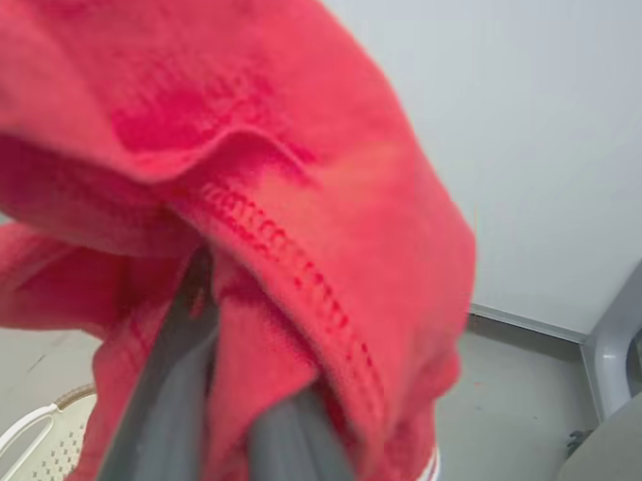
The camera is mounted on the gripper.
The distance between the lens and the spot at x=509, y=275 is 0.71 metres.
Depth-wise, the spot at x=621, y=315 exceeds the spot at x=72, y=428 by 0.26 metres.
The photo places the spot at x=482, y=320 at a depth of 0.83 metres.
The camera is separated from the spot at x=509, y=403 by 0.72 metres.
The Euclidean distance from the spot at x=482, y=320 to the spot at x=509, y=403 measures 0.15 metres.
